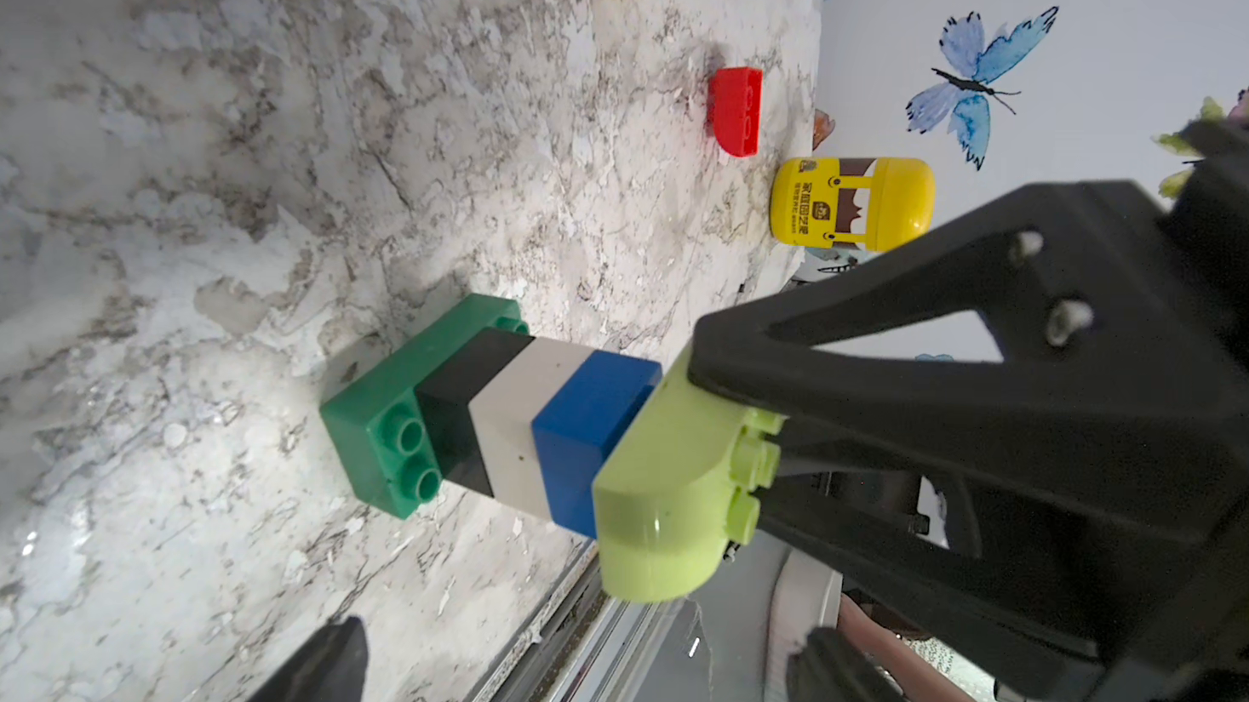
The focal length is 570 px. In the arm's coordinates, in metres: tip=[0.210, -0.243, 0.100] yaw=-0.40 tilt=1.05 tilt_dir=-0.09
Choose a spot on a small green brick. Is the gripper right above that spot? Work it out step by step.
Small green brick: pixel (375, 418)
Going straight down, the gripper lands at: (264, 507)
Gap right in the image: about 0.019 m
Gap up in the image: about 0.020 m
Image right, in the arm's axes = (cos(yaw), sin(yaw)) = (cos(-0.40), sin(-0.40)) = (0.921, -0.389)
Image up, in the arm's axes = (-sin(yaw), cos(yaw)) = (0.389, 0.921)
Move = gap right * image right + gap up * image up = 0.019 * (0.921, -0.389) + 0.020 * (0.389, 0.921) = (0.025, 0.011) m
New position = tip + move = (0.210, -0.243) + (0.025, 0.011) = (0.235, -0.232) m
Distance to move = sqrt(0.025^2 + 0.011^2) = 0.027 m
Lined up (within 0.02 m)? 0.027 >= 0.02, so no
